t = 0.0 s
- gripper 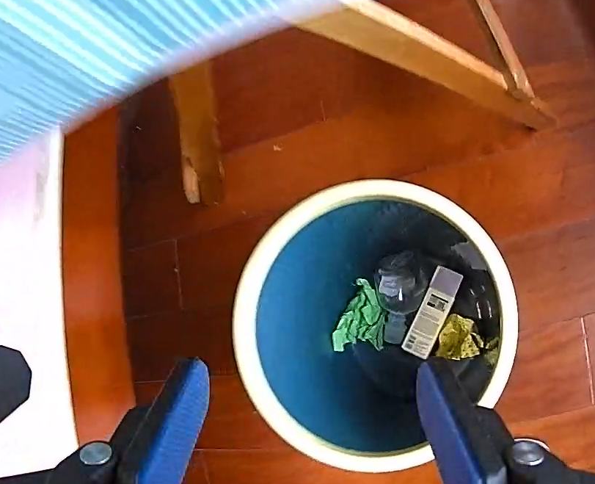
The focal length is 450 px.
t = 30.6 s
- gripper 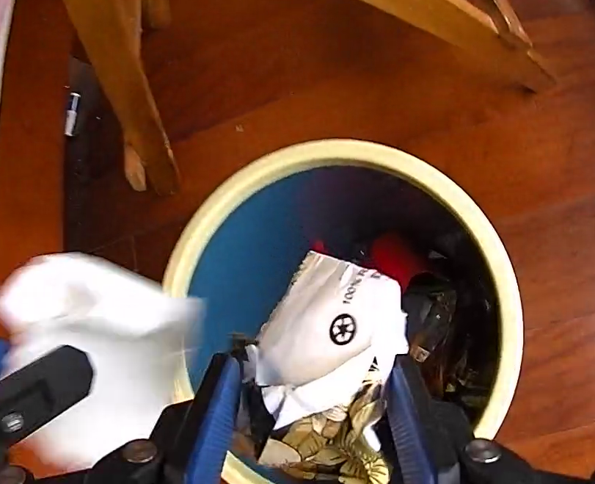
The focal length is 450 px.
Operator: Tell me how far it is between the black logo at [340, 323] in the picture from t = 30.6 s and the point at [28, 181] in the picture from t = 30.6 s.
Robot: 49.1 centimetres
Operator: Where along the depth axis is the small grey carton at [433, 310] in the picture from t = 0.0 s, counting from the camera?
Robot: 53.8 centimetres
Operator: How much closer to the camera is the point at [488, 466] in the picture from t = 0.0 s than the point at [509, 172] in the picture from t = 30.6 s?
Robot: 39.6 centimetres
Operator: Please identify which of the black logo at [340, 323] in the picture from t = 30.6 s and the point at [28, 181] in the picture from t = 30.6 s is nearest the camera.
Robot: The black logo at [340, 323] in the picture from t = 30.6 s
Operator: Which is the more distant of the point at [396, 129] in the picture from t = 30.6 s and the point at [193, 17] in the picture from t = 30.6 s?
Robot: The point at [193, 17] in the picture from t = 30.6 s
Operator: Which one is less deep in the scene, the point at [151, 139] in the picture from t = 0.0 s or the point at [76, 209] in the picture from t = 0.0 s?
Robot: The point at [76, 209] in the picture from t = 0.0 s
